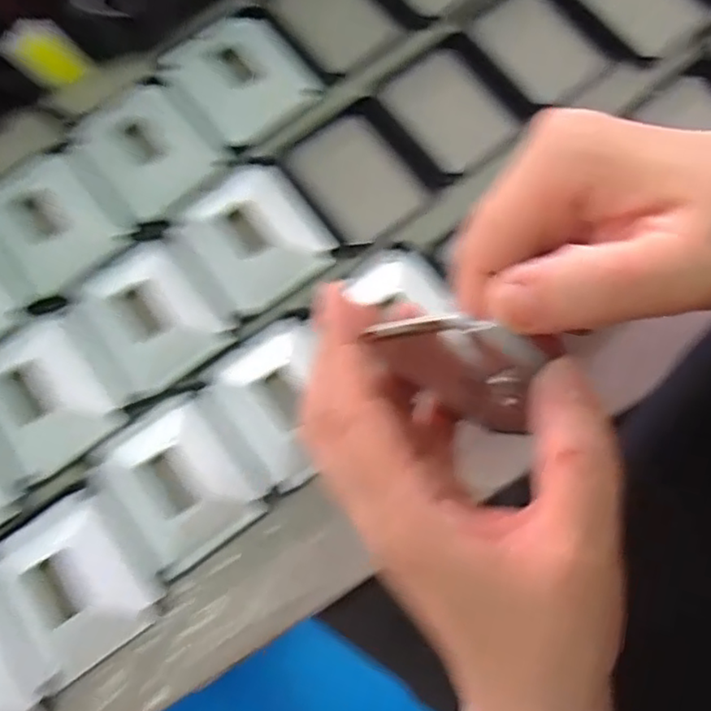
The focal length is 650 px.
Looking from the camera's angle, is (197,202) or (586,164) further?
(197,202)

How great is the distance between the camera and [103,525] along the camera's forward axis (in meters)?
0.32

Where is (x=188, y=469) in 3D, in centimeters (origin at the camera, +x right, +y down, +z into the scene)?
(-8.2, 5.6, 31.9)

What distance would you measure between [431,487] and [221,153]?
26.8cm

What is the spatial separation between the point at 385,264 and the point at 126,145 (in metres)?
0.16

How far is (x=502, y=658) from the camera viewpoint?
179 mm

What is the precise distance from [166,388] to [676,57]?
1.153 feet

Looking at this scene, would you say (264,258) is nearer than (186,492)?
No

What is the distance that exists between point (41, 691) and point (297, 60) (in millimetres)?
363

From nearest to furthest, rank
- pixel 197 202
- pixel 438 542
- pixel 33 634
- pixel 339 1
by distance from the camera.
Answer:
pixel 438 542, pixel 33 634, pixel 197 202, pixel 339 1

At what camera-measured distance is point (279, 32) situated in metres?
0.40

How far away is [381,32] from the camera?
39.6 cm

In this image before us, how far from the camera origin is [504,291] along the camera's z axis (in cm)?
17.1

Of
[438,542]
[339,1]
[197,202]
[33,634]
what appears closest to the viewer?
[438,542]

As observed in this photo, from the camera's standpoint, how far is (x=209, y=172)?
1.217 ft

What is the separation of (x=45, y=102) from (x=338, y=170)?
18.2 centimetres

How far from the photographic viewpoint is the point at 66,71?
15.54 inches

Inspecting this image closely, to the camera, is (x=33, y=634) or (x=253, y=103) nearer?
(x=33, y=634)

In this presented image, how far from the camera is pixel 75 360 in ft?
1.13

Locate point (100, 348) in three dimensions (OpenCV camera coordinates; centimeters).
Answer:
(-13.5, -0.3, 34.6)

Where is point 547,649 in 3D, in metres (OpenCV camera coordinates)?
(0.051, 0.079, 0.171)

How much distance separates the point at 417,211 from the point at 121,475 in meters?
0.21

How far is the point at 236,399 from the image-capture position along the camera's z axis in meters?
0.34
